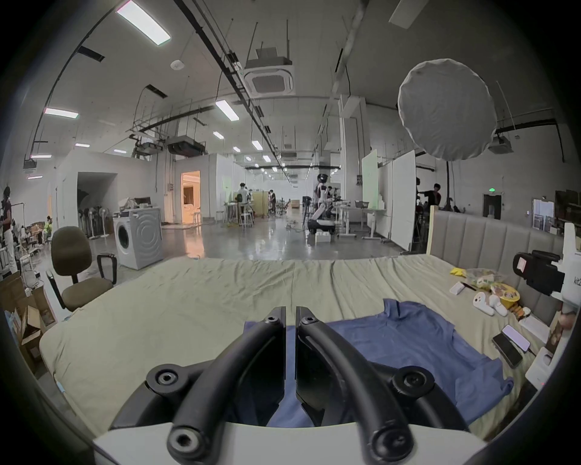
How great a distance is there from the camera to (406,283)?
2.300ft

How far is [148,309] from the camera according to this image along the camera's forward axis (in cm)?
46.5

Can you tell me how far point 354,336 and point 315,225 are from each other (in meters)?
3.88

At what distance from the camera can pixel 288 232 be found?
15.874ft

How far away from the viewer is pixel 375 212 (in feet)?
13.66

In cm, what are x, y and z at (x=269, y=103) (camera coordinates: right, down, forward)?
(-83.1, -508.8, 550.9)

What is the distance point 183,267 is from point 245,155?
7.64 m

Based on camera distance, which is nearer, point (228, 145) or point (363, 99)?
point (363, 99)

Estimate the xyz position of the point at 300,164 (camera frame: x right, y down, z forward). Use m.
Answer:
(0.422, -3.114, 7.377)

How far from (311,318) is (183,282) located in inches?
33.99

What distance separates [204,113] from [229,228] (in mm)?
4819

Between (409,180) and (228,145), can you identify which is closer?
(409,180)

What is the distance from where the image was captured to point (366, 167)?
4121mm

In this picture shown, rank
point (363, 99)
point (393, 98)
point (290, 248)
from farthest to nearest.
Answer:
point (363, 99) > point (393, 98) > point (290, 248)

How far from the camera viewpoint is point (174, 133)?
17.391 ft

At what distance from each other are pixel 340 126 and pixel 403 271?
654.5cm

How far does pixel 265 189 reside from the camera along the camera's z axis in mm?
7318

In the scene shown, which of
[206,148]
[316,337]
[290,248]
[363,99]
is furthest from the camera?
[206,148]

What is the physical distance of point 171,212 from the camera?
6.30m

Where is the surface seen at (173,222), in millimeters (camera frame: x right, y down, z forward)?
(-5077, -450, 6401)

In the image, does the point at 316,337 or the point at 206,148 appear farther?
the point at 206,148

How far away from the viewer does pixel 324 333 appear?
0.07m

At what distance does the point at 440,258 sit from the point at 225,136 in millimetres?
8423
